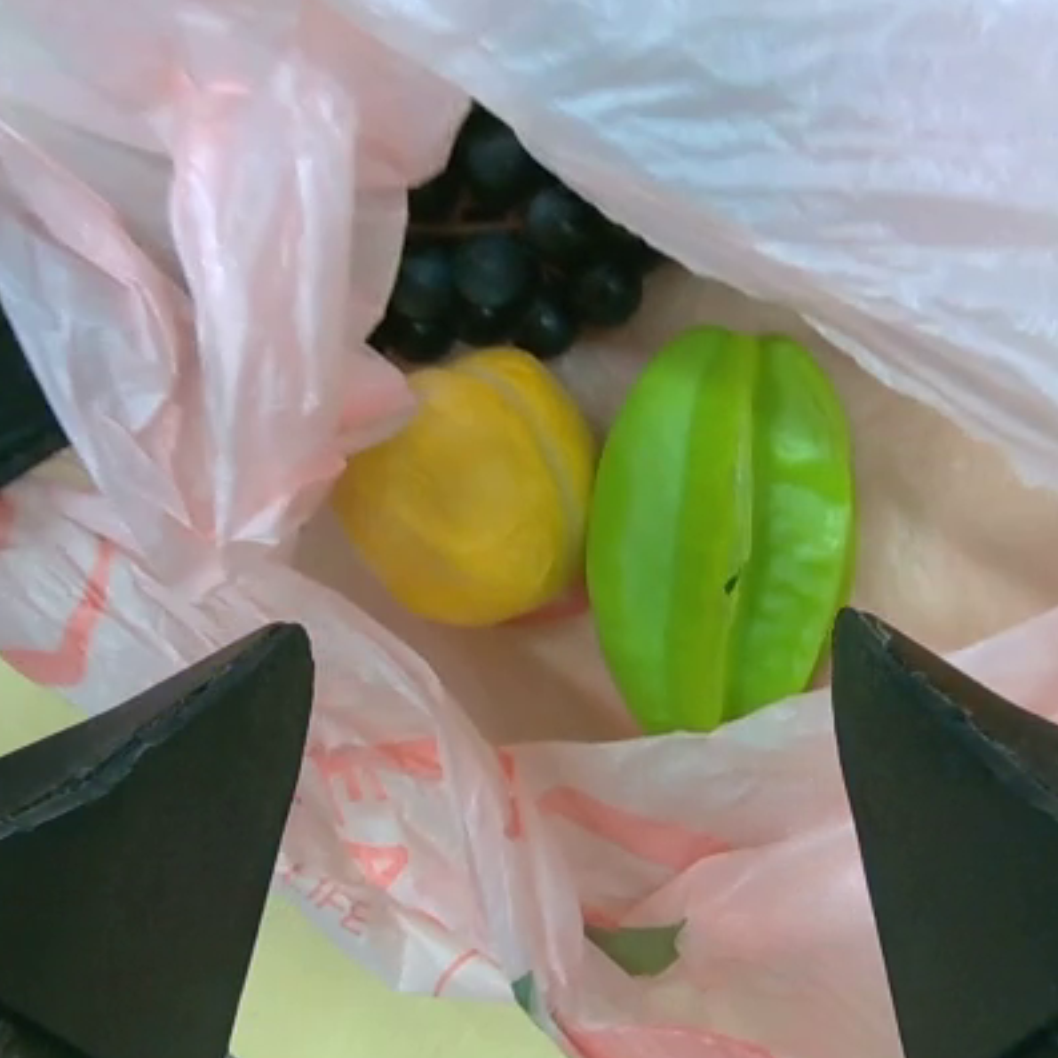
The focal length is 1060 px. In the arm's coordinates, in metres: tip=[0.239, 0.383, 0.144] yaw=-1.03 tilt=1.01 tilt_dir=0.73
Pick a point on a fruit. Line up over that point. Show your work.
Fruit: pixel (720, 526)
Going straight down, the gripper lands at: (661, 643)
Gap right in the picture: about 0.013 m
Gap up in the picture: about 0.021 m
Picture right, in the arm's axes = (cos(yaw), sin(yaw)) = (cos(-1.03), sin(-1.03)) = (0.515, -0.857)
Picture up, in the arm's axes = (-sin(yaw), cos(yaw)) = (0.857, 0.515)
Move = gap right * picture right + gap up * picture up = 0.013 * (0.515, -0.857) + 0.021 * (0.857, 0.515) = (0.025, 0.000) m
Goal = tip + move = (0.239, 0.383) + (0.025, 0.000) = (0.264, 0.383) m
Length of the move = sqrt(0.025^2 + 0.000^2) = 0.025 m
Lined up already (within 0.02 m)? 0.025 >= 0.02, so no
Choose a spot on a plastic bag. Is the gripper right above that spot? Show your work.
Plastic bag: pixel (235, 134)
Going straight down, the gripper lands at: (661, 643)
Gap right in the picture: about -0.042 m
Gap up in the picture: about 0.074 m
Picture right, in the arm's axes = (cos(yaw), sin(yaw)) = (cos(-1.03), sin(-1.03)) = (0.515, -0.857)
Picture up, in the arm's axes = (-sin(yaw), cos(yaw)) = (0.857, 0.515)
Move = gap right * picture right + gap up * picture up = -0.042 * (0.515, -0.857) + 0.074 * (0.857, 0.515) = (0.042, 0.074) m
Goal = tip + move = (0.239, 0.383) + (0.042, 0.074) = (0.281, 0.457) m
Length of the move = sqrt(0.042^2 + 0.074^2) = 0.085 m
Lined up (within 0.02 m)? 0.085 >= 0.02, so no
